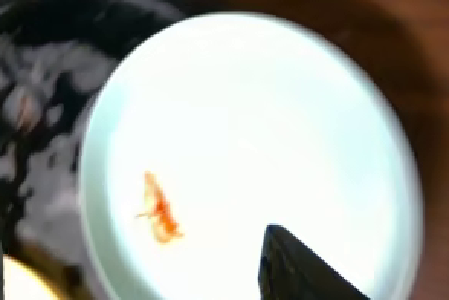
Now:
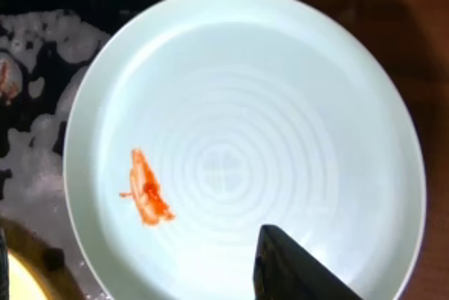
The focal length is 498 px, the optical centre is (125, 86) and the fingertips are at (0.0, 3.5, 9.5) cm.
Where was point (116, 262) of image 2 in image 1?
[131, 279]
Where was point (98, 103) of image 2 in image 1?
[110, 127]
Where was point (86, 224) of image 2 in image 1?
[101, 241]
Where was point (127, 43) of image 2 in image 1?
[135, 70]
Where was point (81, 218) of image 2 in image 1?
[97, 235]
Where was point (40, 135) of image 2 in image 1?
[58, 158]
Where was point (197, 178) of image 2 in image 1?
[205, 197]
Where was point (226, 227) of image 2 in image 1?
[233, 243]
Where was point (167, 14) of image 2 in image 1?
[170, 41]
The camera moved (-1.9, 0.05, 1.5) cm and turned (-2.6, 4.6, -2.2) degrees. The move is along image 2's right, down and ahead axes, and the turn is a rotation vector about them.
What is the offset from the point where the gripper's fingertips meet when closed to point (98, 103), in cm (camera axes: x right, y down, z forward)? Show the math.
Same point in image 1: (110, 127)
Lens distortion: small
Corrected for the turn = (110, 127) rotated by (2.6, -4.6, 2.2) degrees = (69, 103)
Shift in x = 69 − 98 = -29 px
Pixels from centre = 69 − 125 = -56 px
Depth = (focal length × move right − pixels from centre × move ahead) / shift = (498 × (-1.9) − (-56) × 1.5) / (-29) = (-946.2 − (-84)) / (-29) = -862.2 / (-29) = 29.7 cm
Right of the camera = (x − centre x) × depth / focal length = (98 − 125) × 29.7 / 498 = -1.6 cm
Down from the camera = (y − centre y) × depth / focal length = (103 − 86) × 29.7 / 498 = 1.0 cm
Offset = (right, down, depth) − fingertips = (-1.6, 1.0, 29.7) − (0.0, 3.5, 9.5) = (-1.6, -2.5, 20.2) cm
Between the fingers? no
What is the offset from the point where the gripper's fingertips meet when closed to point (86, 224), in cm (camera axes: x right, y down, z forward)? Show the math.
Same point in image 1: (101, 241)
Lens distortion: small
Corrected for the turn = (101, 241) rotated by (2.6, -4.6, 2.2) degrees = (56, 216)
Shift in x = 56 − 86 = -30 px
Pixels from centre = 56 − 125 = -69 px
Depth = (focal length × move right − pixels from centre × move ahead) / shift = (498 × (-1.9) − (-69) × 1.5) / (-30) = (-946.2 − (-103.5)) / (-30) = -842.7 / (-30) = 28.1 cm
Right of the camera = (x − centre x) × depth / focal length = (86 − 125) × 28.1 / 498 = -2.2 cm
Down from the camera = (y − centre y) × depth / focal length = (224 − 86) × 28.1 / 498 = 7.8 cm
Offset = (right, down, depth) − fingertips = (-2.2, 7.8, 28.1) − (0.0, 3.5, 9.5) = (-2.2, 4.3, 18.6) cm
Between the fingers? no
